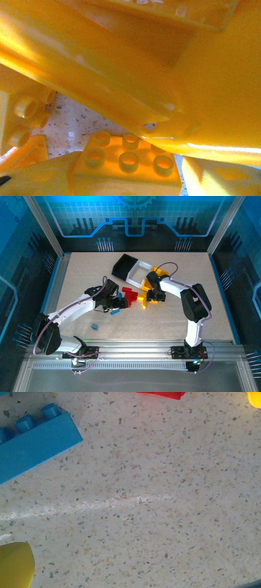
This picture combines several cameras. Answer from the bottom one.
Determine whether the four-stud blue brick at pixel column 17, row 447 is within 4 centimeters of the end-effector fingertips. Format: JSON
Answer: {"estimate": false}
